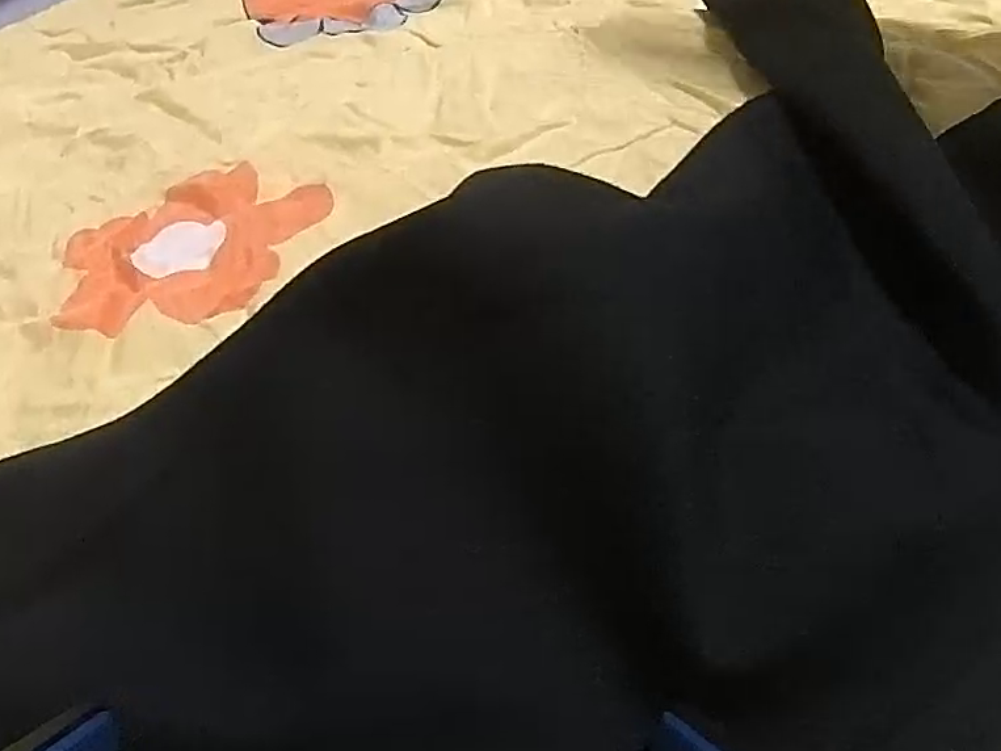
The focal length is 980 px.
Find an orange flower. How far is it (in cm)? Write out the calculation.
Pixel: (196, 257)
Endpoints: (54, 320), (329, 189)
Span in pixels = √((329 - 54)² + (320 - 189)²) = 305 px
True span ≈ 9.9 cm
Depth = focal length · true span / span in pixels = 980 · 9.9 / 305 = 31.8 cm
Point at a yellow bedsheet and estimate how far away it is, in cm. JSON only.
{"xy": [5, 246], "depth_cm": 34.0}
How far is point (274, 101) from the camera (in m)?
0.380
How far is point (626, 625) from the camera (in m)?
0.156
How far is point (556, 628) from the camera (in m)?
0.157
